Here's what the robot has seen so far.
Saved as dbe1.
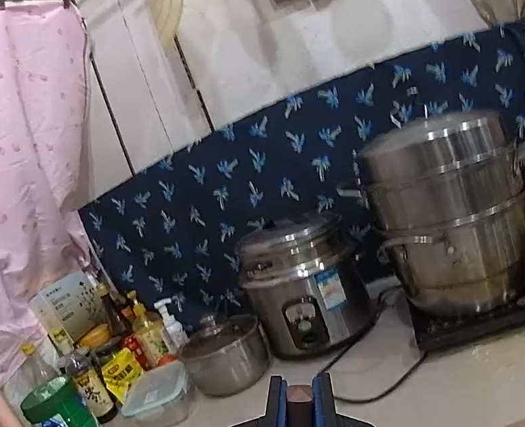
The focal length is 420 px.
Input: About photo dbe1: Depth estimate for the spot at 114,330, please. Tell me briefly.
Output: About 103.8 centimeters from the camera.
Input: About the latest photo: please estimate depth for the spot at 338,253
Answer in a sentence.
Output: I'd estimate 80.4 centimeters.
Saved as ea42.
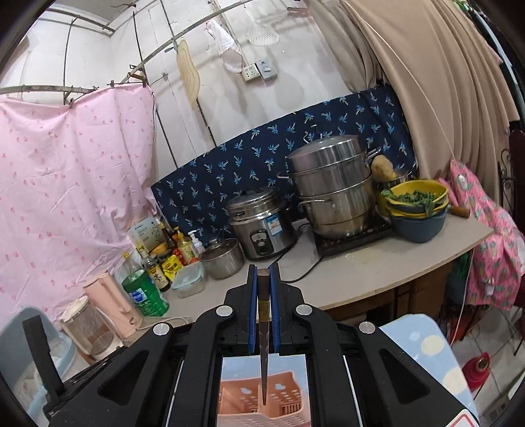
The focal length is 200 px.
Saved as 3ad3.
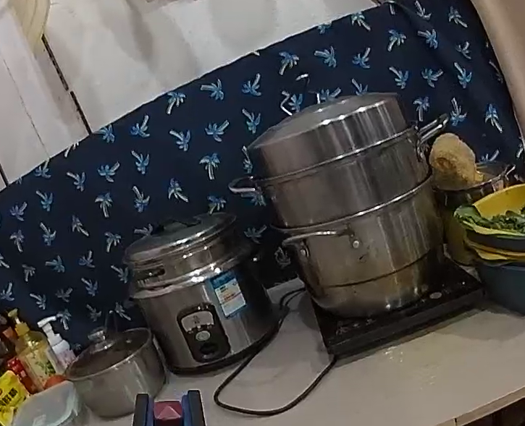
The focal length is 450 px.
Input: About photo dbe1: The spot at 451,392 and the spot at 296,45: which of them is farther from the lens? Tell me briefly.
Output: The spot at 296,45.
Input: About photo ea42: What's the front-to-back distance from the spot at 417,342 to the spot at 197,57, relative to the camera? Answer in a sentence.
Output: The spot at 197,57 sits 62.0 centimeters further back.
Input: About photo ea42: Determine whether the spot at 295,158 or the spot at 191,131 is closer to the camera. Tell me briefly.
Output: The spot at 295,158, by the look of it.
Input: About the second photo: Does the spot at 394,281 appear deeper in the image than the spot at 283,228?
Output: No
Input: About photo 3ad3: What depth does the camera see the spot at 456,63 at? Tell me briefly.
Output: Approximately 89.8 centimeters.
